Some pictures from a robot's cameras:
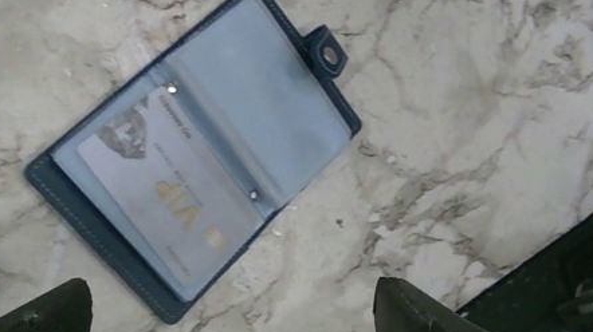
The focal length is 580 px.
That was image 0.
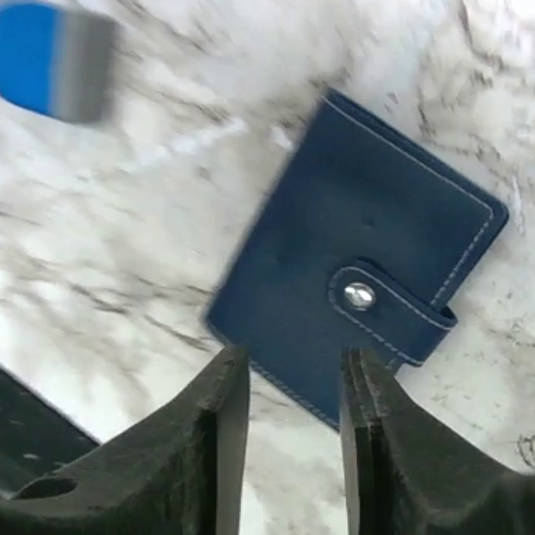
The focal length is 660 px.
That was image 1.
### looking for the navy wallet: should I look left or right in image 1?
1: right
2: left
1

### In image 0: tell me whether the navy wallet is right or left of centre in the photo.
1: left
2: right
1

